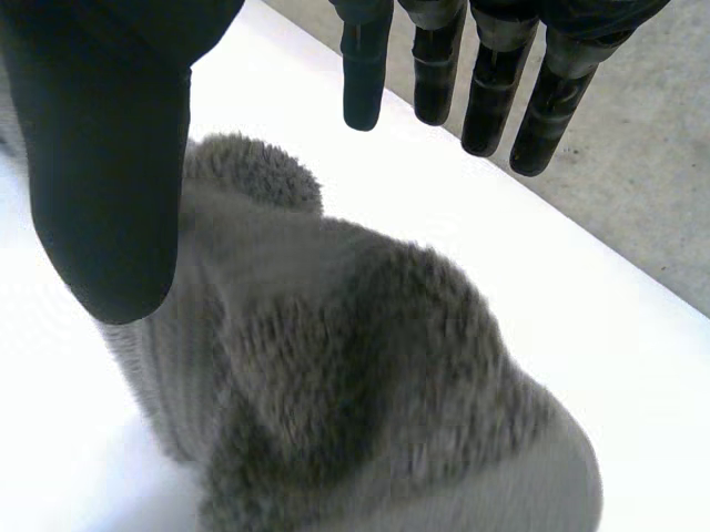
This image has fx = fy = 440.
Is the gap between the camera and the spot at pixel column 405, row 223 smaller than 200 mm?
No.
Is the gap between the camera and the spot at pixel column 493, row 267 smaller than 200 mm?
No.
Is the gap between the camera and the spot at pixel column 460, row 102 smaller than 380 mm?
No.
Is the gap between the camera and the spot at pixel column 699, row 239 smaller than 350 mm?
No.
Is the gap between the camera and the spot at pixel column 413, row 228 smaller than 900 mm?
Yes.
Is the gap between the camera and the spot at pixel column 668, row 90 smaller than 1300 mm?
Yes.
